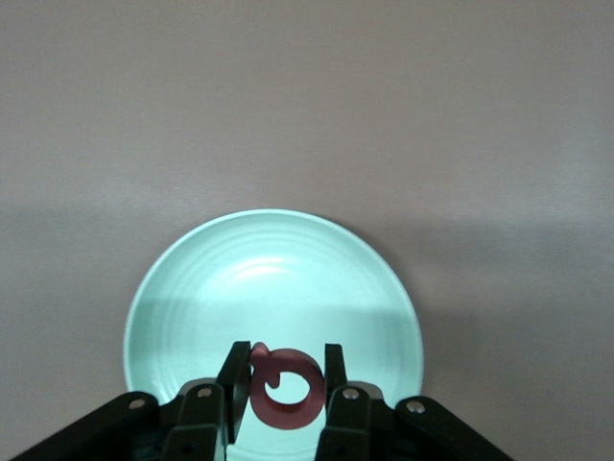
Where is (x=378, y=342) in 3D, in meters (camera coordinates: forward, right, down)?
(0.259, 0.048, 0.075)

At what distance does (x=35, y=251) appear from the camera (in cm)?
28.0

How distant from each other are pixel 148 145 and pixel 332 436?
0.822 feet

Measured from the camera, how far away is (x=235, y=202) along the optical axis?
272 mm

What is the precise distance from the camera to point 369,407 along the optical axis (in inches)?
4.42

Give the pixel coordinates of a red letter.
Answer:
(283, 387)

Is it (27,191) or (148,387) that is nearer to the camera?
(148,387)

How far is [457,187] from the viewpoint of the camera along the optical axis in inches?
10.38

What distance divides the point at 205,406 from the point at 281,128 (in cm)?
20.5

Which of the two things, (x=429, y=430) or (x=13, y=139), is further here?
(x=13, y=139)

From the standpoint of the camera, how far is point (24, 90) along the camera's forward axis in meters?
0.278

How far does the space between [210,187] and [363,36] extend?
155mm

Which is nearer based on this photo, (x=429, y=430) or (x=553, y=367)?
(x=429, y=430)

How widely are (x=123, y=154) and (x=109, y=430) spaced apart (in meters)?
0.227

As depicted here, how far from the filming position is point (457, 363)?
0.875 ft

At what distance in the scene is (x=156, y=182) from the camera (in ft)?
0.900

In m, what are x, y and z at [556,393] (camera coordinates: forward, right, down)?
(0.264, 0.177, 0.113)

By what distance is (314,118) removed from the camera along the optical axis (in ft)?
0.879
